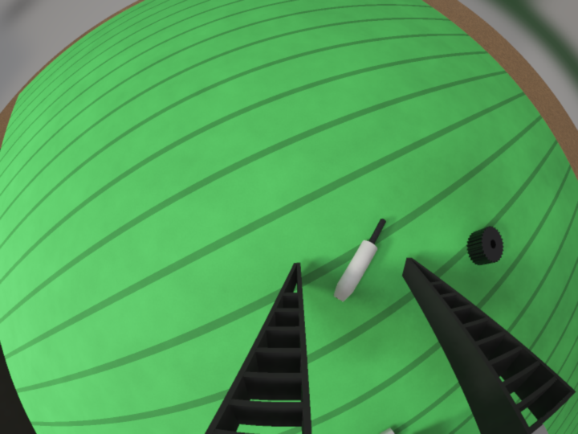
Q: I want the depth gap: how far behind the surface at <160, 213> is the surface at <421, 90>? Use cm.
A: 3.1 cm.
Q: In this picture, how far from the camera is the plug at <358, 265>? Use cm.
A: 12.3 cm.
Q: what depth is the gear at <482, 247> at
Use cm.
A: 11.8 cm.
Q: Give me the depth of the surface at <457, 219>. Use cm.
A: 14.0 cm.
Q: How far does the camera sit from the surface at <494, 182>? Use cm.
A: 14.8 cm.
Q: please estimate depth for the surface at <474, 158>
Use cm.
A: 15.4 cm.
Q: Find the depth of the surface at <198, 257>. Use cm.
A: 13.4 cm.
